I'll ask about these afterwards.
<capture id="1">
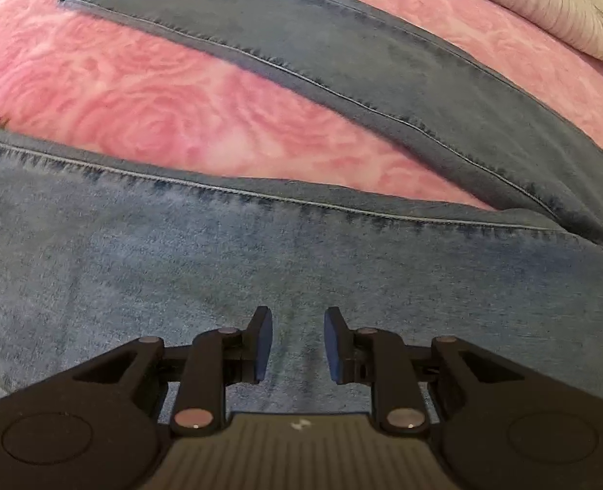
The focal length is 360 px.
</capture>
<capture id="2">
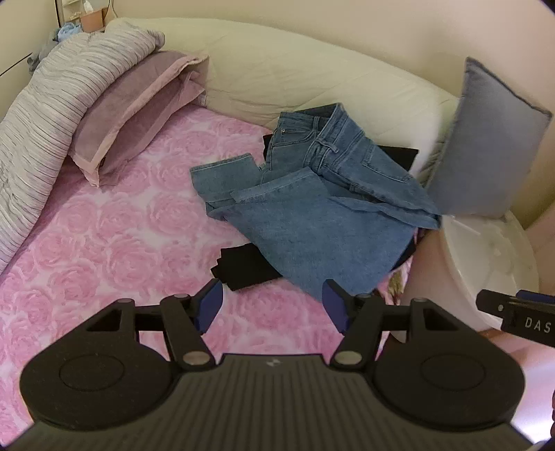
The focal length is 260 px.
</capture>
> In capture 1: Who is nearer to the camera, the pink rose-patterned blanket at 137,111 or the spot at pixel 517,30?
the pink rose-patterned blanket at 137,111
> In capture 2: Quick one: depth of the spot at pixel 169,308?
8.7 centimetres
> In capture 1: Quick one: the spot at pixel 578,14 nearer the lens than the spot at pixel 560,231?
no
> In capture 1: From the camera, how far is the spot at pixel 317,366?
17.7 centimetres
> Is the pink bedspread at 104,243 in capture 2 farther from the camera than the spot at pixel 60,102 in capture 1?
yes
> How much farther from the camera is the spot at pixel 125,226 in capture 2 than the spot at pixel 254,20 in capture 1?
21.8 centimetres
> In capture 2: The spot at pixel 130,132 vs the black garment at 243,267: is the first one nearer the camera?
no
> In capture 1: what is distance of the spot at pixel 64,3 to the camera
29.1 centimetres
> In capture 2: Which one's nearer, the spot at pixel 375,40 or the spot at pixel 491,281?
the spot at pixel 491,281
